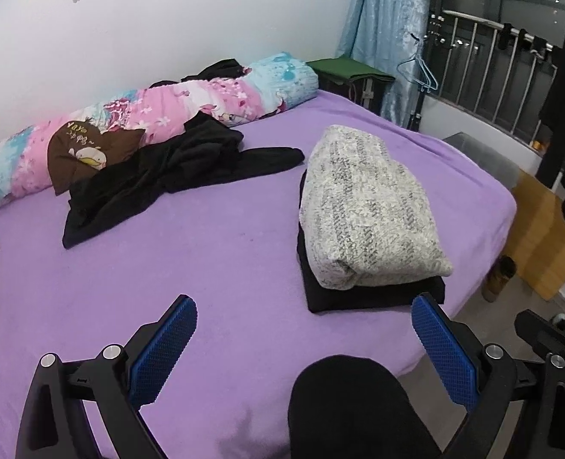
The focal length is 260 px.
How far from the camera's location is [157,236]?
54.2 cm

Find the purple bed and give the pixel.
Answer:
(220, 256)

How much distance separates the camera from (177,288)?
441mm

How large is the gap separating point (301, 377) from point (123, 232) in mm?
495

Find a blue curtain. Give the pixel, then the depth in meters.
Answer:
(383,25), 1.132 meters

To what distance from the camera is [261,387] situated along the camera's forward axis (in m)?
0.330

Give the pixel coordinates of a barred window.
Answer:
(520, 77)

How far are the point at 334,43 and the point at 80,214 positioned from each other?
1.732 metres

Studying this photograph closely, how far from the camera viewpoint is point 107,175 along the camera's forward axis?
63.3 centimetres

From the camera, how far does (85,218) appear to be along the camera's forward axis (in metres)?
0.540

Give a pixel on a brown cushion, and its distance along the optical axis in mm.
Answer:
(87, 154), 688 mm

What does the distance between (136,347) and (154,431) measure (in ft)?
1.121

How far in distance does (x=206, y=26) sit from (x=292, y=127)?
79.9 cm

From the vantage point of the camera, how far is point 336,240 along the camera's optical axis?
37.3cm

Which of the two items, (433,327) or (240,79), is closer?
(433,327)

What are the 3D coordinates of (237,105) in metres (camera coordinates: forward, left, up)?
(1.015, 0.192, 0.515)

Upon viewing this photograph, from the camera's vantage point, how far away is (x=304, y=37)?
133.4cm

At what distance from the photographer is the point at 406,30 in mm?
1022

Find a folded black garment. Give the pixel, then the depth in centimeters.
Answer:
[370,295], 42.3 centimeters

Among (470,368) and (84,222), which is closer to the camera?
(470,368)

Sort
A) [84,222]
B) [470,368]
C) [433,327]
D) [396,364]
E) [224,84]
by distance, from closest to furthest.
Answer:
[470,368] → [433,327] → [396,364] → [84,222] → [224,84]

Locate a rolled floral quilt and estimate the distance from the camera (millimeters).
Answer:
(156, 119), 877 millimeters

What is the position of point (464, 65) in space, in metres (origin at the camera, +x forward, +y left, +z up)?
(0.991, -0.970, 0.905)
